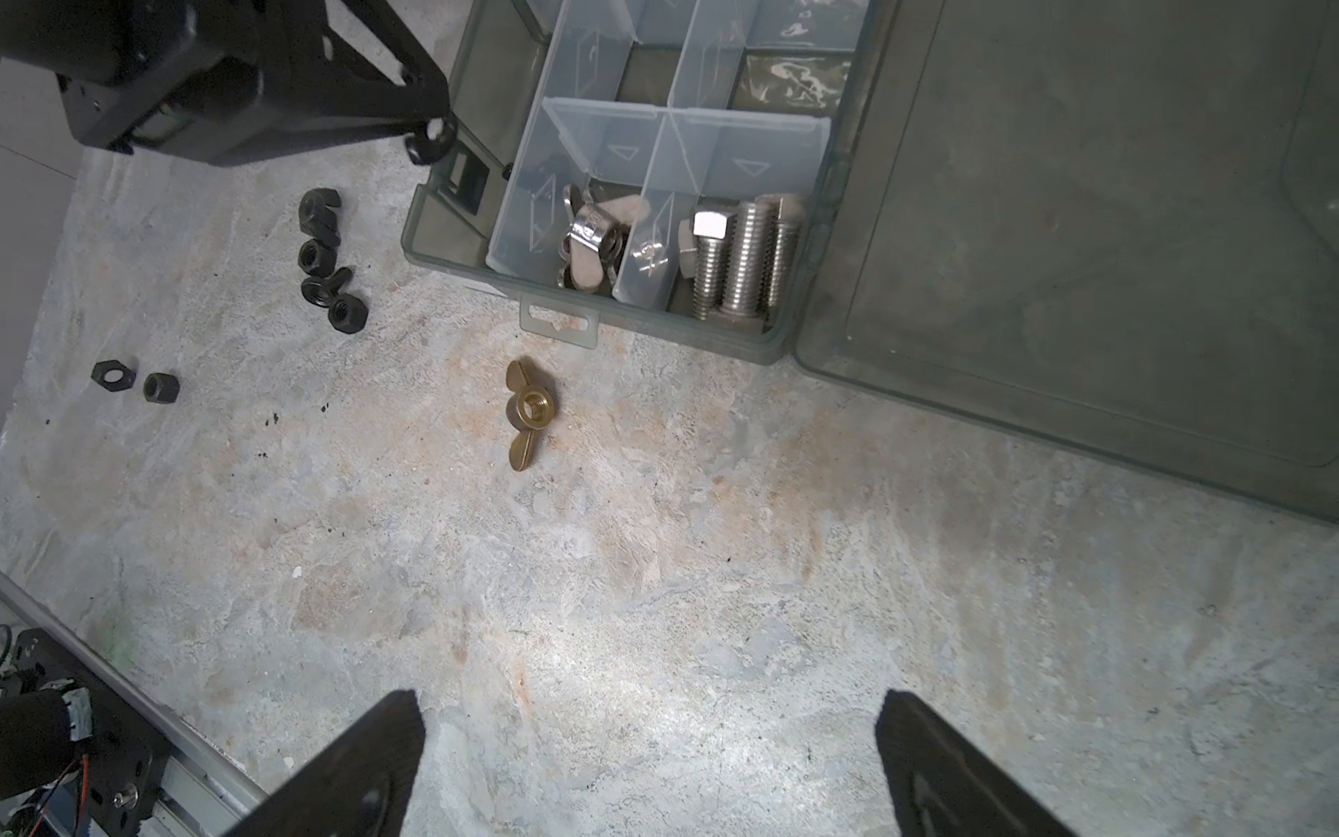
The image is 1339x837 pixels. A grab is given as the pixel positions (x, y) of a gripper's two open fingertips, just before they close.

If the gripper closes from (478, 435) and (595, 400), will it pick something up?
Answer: Yes

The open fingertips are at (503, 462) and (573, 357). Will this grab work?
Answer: No

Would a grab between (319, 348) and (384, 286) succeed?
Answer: Yes

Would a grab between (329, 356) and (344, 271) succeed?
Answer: No

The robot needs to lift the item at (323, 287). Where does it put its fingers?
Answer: [[324, 341], [370, 280]]

